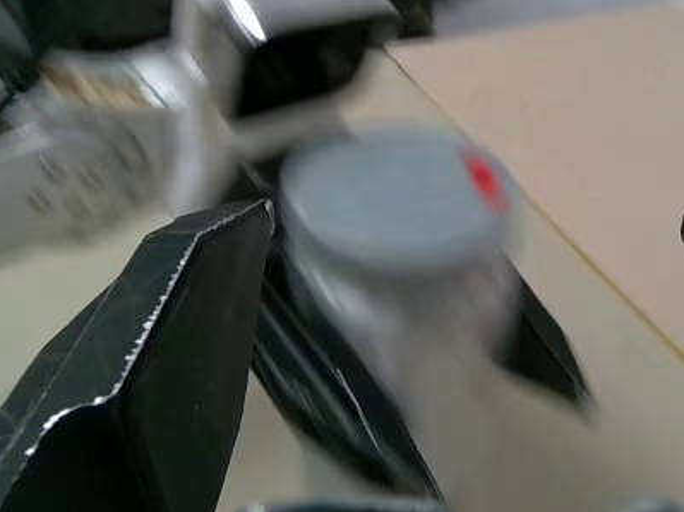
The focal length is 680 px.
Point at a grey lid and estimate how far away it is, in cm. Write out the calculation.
Pixel: (408, 201)
Endpoints: (282, 202), (513, 202)
Apparent span = 513 - 282 = 231 px
Actual span ≈ 5.0 cm
Depth = focal length * actual span / apparent span = 680 * 5.0 / 231 = 14.7 cm
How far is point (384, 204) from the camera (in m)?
0.139
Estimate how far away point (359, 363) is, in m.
0.127
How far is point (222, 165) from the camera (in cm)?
18.2
